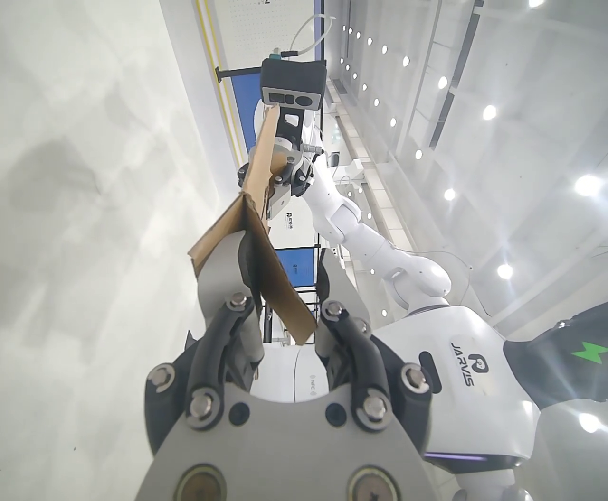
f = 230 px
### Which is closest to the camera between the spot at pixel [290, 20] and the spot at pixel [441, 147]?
The spot at pixel [290, 20].

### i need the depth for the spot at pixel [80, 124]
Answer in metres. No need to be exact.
0.2 metres.

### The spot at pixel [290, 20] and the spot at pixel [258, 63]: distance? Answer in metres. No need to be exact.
0.5 metres.

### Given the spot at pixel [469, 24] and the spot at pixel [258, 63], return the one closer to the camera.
The spot at pixel [258, 63].

